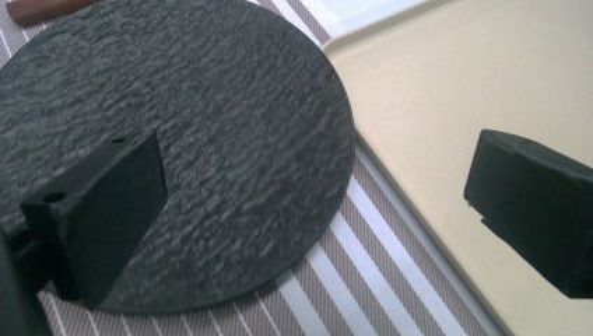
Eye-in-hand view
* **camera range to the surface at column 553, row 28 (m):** 0.284
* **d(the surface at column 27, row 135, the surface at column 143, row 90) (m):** 0.066
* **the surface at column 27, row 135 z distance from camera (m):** 0.170
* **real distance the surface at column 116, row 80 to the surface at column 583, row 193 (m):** 0.223
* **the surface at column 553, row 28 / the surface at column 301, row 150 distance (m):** 0.284
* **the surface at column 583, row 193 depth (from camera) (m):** 0.060
